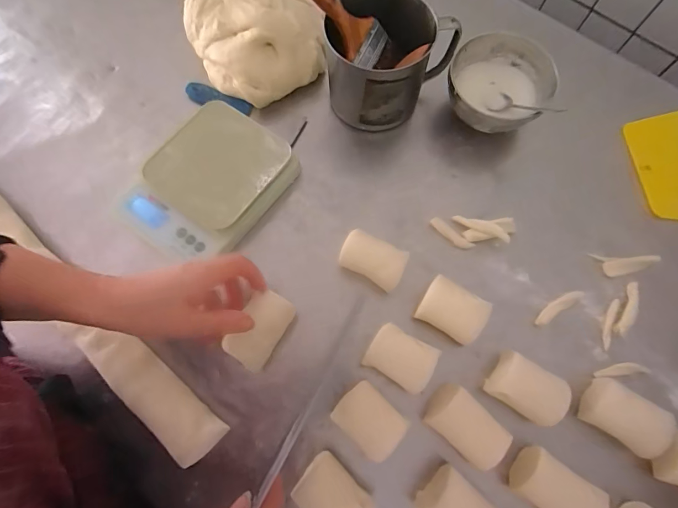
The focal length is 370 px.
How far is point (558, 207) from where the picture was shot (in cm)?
46.0

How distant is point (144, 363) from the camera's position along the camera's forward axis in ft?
1.225

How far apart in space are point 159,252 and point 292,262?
15.6cm

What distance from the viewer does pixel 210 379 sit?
404mm

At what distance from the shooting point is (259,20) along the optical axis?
46.3 cm

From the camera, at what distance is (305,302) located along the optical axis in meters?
0.433

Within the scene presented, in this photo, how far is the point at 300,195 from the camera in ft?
1.559

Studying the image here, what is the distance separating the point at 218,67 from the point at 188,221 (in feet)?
0.714

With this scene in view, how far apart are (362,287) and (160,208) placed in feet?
0.851

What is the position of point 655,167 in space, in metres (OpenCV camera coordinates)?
(0.405, -0.111, 0.479)

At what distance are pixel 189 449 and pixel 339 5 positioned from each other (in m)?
0.479

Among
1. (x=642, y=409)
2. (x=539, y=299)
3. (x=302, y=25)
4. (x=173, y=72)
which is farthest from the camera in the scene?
(x=173, y=72)

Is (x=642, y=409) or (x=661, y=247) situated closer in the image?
(x=642, y=409)

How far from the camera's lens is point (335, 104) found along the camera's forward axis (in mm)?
510

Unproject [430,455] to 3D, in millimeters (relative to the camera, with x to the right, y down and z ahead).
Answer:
(97, 212, 394)

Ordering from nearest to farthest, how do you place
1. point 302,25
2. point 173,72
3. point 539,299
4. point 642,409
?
point 642,409 < point 539,299 < point 302,25 < point 173,72

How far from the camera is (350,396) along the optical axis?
37.6 cm

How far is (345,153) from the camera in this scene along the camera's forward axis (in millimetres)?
497

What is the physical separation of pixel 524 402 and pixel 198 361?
333 millimetres

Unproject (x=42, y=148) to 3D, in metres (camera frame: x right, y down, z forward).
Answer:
(-0.389, -0.139, 0.492)

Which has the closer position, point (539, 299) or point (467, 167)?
point (539, 299)

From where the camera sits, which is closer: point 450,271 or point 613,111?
point 450,271

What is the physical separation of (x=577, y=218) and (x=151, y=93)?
0.585 metres
